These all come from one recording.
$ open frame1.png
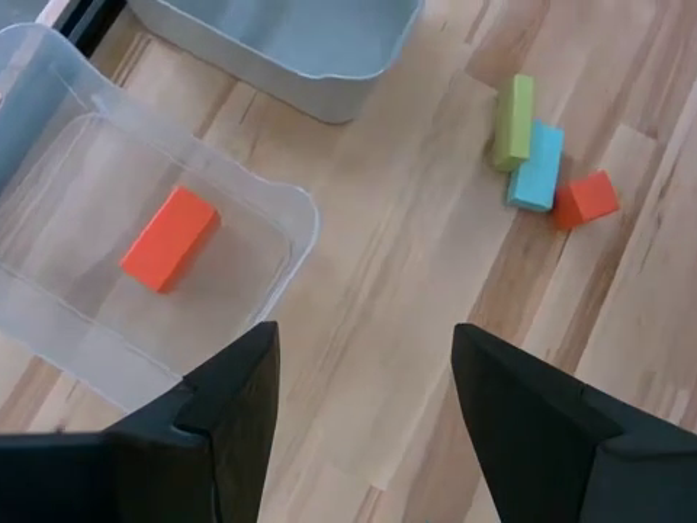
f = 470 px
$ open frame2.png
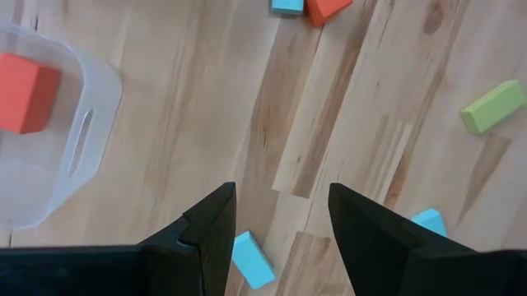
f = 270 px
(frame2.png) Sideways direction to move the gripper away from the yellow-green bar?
left
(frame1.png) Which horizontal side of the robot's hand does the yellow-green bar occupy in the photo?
right
